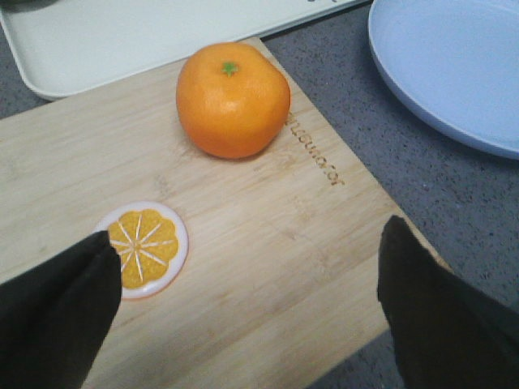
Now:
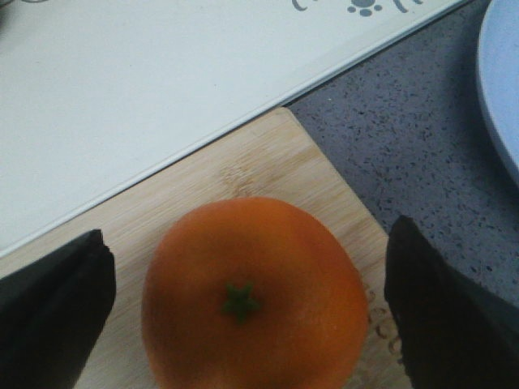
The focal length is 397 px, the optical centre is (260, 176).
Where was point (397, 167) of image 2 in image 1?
[322, 79]
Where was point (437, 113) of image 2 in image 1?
[348, 55]
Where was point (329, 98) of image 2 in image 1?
[284, 42]
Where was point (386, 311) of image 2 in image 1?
[305, 131]
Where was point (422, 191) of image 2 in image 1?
[335, 91]
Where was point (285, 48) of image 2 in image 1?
[259, 14]
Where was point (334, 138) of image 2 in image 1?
[285, 62]
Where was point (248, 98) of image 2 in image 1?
[234, 36]
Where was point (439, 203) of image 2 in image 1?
[344, 97]
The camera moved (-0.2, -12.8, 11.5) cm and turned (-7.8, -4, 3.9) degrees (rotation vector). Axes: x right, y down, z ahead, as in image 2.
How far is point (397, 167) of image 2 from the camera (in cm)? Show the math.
Match in image 1: (322, 79)
Lens distortion: small
Corrected for the turn = (322, 79) rotated by (7.8, 4, -3.9) degrees = (345, 12)
Shift in y = 12 - 167 = -155 px
Pixels from centre = 12 - 176 = -164 px
Depth = (focal length · move down - pixels from centre · move ahead) / shift = (397 · (-12.8) - (-164) · 11.5) / (-155) = (-5081.6 - (-1886)) / (-155) = -3195.6 / (-155) = 20.6 cm
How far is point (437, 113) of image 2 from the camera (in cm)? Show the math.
Match in image 1: (348, 55)
Lens distortion: small
Corrected for the turn = (348, 55) rotated by (7.8, 4, -3.9) degrees = (372, -17)
Shift in y = -17 - 113 = -130 px
Pixels from centre = -17 - 176 = -193 px
Depth = (focal length · move down - pixels from centre · move ahead) / shift = (397 · (-12.8) - (-193) · 11.5) / (-130) = (-5081.6 - (-2219.5)) / (-130) = -2862.1 / (-130) = 22.0 cm
